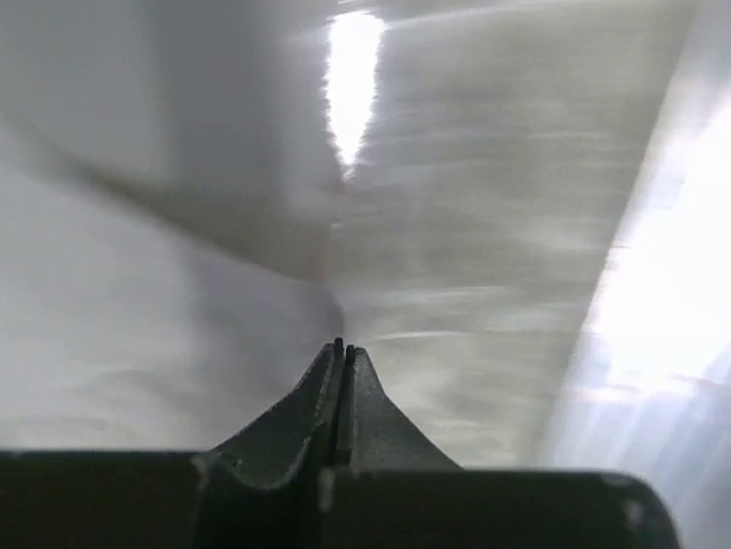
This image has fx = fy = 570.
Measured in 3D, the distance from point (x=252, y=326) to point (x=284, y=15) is 0.08 metres.
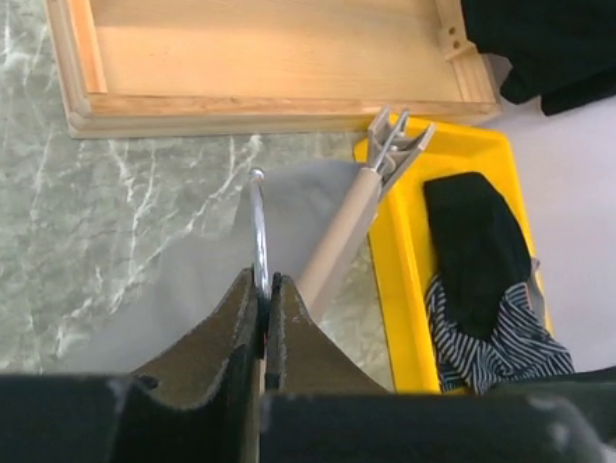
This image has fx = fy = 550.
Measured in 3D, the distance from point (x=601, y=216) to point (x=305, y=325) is 0.73 metres.
